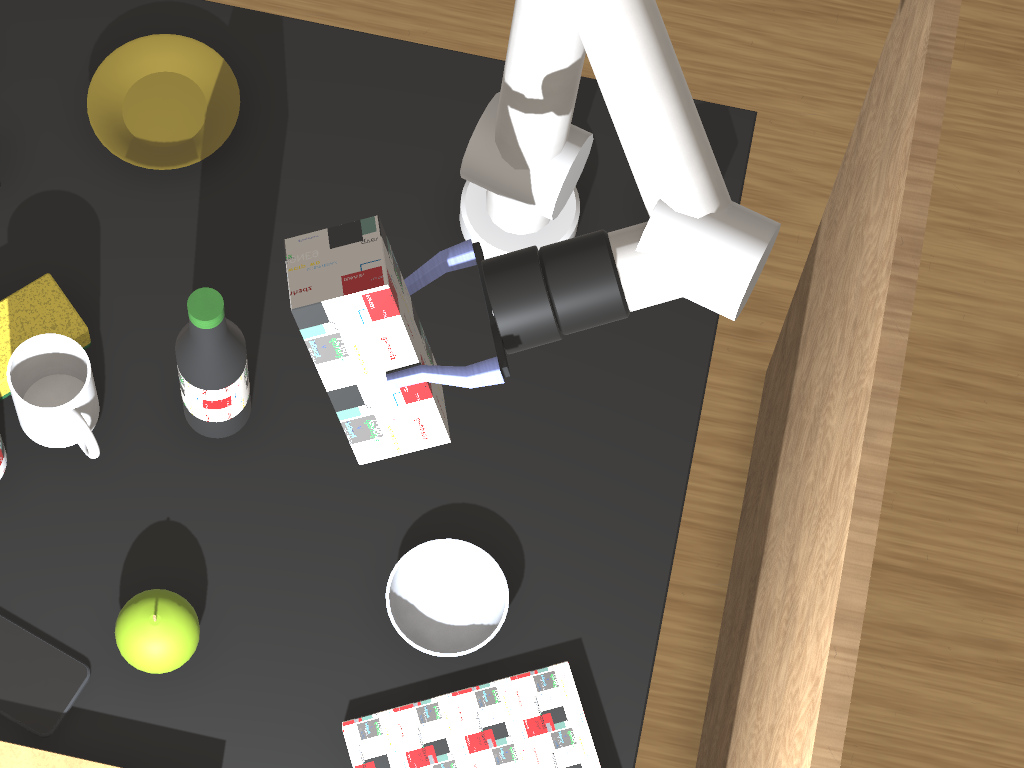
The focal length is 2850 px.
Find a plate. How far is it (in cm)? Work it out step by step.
Location: (163, 101)
Edge pixels: (87, 102), (239, 102)
Apparent size = 239 - 87 = 152 px
True size ≈ 14.0 cm
Depth = focal length · true size / apparent size = 2850 · 14.0 / 152 = 262.5 cm
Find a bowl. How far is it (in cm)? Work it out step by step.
Location: (447, 597)
Edge pixels: (386, 598), (508, 598)
Apparent size = 508 - 386 = 122 px
True size ≈ 10.6 cm
Depth = focal length · true size / apparent size = 2850 · 10.6 / 122 = 247.6 cm
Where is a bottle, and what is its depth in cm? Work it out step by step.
Location: (212, 368)
Edge pixels: (177, 366), (246, 359)
Apparent size = √((246 - 177)² + (366 - 359)²) = 69 px
True size ≈ 5.8 cm
Depth = focal length · true size / apparent size = 2850 · 5.8 / 69 = 239.6 cm
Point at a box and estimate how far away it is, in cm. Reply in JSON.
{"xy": [364, 338], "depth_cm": 218.0}
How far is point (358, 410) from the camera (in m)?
2.244
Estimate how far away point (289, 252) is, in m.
2.183
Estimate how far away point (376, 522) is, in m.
2.519
